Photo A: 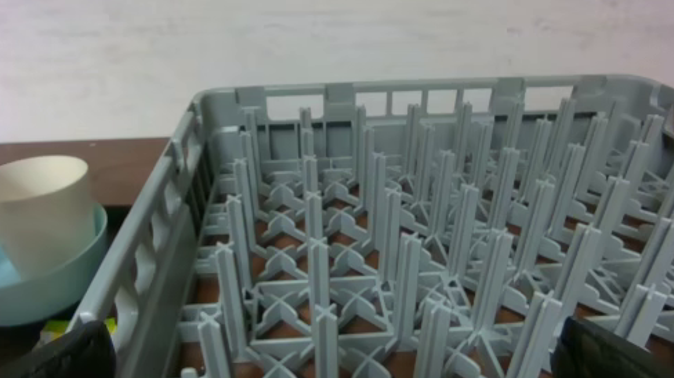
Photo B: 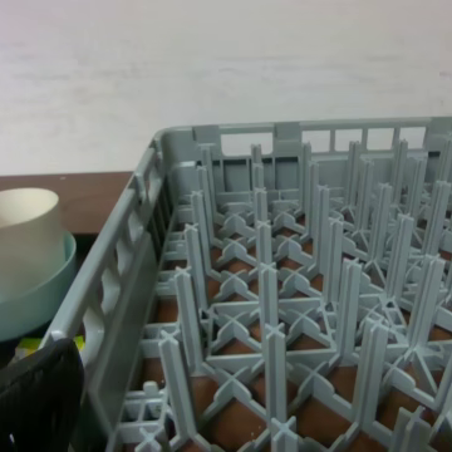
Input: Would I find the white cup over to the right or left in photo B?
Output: Left.
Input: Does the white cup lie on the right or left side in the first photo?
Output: Left.
